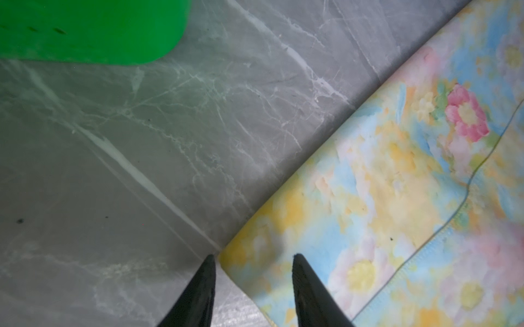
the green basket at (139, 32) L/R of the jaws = left
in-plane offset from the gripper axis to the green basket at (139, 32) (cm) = 4.8 left, 9.8 up
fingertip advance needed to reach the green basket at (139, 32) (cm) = 3.1
